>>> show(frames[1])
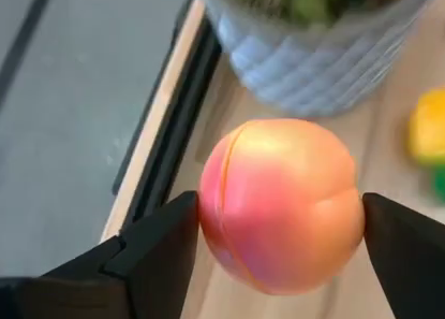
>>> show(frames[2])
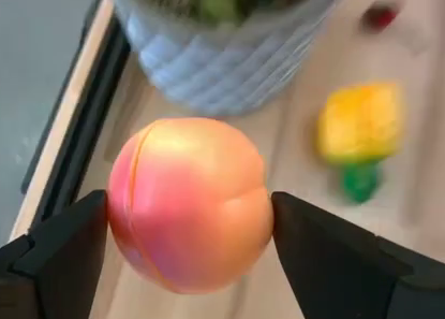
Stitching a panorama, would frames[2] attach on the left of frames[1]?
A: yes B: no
B
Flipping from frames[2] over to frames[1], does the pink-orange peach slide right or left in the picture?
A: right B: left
A
